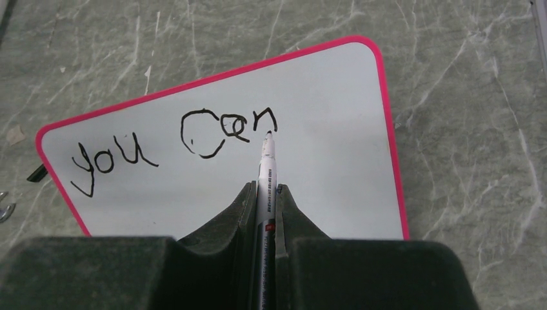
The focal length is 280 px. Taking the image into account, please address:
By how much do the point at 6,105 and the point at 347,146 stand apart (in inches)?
24.76

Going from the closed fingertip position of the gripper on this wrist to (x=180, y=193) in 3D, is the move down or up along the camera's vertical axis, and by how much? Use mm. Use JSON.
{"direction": "down", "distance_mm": 23}

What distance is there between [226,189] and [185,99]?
9.8 centimetres

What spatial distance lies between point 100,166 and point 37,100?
0.357m

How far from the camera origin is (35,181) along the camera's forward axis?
466 millimetres

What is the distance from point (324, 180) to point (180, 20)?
40.9 centimetres

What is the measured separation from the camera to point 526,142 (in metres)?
0.365

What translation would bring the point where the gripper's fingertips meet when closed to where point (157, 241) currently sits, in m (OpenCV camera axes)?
(-0.010, -0.008, -0.114)

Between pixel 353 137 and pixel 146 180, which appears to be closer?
pixel 353 137

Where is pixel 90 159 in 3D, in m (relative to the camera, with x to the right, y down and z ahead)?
(-0.193, 0.006, 0.284)

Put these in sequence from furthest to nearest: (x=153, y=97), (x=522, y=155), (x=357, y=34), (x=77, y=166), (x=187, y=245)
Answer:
1. (x=357, y=34)
2. (x=522, y=155)
3. (x=77, y=166)
4. (x=153, y=97)
5. (x=187, y=245)

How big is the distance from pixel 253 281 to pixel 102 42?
58.3 cm

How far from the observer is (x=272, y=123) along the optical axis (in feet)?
0.867

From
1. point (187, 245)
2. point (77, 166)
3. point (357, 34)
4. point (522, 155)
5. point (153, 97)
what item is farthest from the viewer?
point (357, 34)

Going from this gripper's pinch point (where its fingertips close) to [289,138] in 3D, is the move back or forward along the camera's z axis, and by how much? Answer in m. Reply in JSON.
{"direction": "forward", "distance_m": 0.119}

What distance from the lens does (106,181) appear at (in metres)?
0.291

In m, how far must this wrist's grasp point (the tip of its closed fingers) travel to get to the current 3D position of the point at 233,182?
0.143

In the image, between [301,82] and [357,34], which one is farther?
[357,34]

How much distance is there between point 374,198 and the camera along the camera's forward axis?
0.937ft

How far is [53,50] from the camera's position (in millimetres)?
530

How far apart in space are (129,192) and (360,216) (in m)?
0.245

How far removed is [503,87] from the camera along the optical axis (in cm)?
38.6

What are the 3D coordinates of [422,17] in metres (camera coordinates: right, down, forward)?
(0.222, -0.210, 0.429)

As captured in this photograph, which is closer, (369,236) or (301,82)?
(301,82)

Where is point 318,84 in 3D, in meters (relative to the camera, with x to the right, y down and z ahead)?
(0.036, -0.062, 0.251)

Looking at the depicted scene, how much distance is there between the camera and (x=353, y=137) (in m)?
0.265

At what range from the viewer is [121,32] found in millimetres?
514
